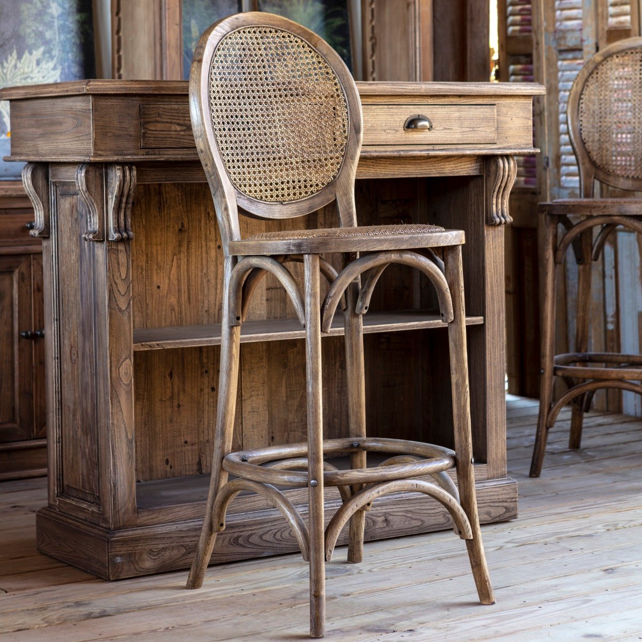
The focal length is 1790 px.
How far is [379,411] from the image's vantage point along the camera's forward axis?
16.8 ft

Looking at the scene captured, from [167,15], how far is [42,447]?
1.53 m

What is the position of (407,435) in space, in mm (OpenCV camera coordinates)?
(252, 333, 5192)

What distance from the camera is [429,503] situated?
177 inches

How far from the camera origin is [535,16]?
7123 mm

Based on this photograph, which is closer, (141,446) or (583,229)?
(141,446)

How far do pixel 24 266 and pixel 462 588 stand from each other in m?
2.27

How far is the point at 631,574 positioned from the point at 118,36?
9.52 ft

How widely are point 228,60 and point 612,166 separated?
2264 millimetres

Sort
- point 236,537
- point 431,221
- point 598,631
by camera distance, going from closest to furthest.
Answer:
point 598,631 → point 236,537 → point 431,221

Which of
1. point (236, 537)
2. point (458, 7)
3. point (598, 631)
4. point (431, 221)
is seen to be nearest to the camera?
point (598, 631)

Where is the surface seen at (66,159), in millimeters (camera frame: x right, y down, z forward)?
(-552, -351, 3881)

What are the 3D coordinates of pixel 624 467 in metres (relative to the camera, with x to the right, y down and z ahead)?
(0.95, 0.46, 5.63)

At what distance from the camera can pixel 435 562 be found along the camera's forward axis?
410cm

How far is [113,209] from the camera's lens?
383 centimetres

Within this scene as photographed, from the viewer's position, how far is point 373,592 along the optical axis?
12.3 ft

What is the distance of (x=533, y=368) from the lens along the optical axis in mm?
7657

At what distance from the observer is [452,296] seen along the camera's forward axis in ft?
11.8

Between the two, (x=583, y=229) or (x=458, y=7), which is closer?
(x=583, y=229)

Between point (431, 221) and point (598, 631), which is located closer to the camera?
point (598, 631)

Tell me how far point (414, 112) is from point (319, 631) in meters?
1.50

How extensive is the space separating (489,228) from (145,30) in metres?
1.90

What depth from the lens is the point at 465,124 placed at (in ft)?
14.6
